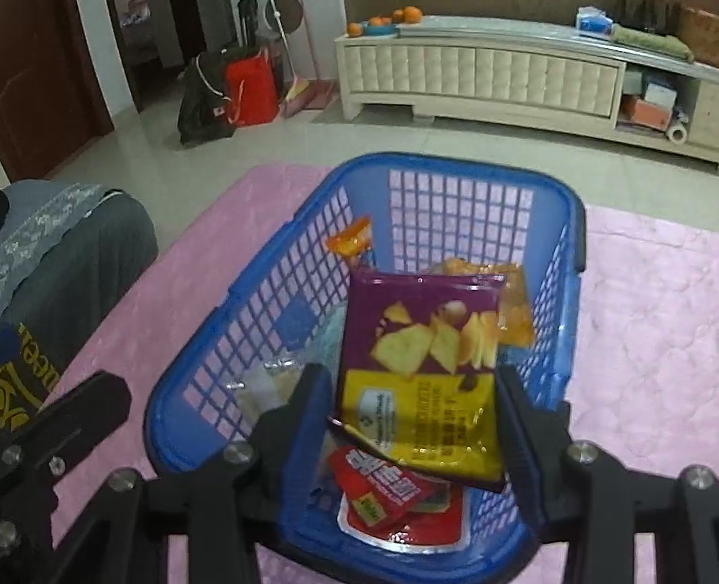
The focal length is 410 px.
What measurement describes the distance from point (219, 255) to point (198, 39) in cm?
329.3

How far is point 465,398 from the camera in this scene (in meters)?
0.113

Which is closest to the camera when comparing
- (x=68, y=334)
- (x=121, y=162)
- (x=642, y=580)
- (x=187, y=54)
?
(x=642, y=580)

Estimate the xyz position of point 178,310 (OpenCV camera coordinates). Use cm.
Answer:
(-18.9, 2.1, 39.9)

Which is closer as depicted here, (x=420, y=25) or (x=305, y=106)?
(x=420, y=25)

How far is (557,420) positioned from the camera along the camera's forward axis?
0.085m

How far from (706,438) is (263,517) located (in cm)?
32.4

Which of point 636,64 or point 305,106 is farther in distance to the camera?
point 305,106

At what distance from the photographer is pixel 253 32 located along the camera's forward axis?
1.693 m

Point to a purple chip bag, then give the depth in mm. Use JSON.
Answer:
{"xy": [430, 350], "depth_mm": 121}

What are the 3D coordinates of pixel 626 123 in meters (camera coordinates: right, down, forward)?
(1.002, -0.637, 1.221)

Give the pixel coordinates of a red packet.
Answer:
[390, 491]

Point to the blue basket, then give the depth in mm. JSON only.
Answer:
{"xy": [463, 189], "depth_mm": 284}

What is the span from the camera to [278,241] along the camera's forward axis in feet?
0.802

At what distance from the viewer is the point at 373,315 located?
130 millimetres

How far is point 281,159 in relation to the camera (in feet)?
4.970

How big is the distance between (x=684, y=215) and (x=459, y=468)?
1.355 m

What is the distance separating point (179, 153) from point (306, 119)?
25.10 inches

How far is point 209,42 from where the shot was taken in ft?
9.037

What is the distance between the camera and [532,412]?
0.090m
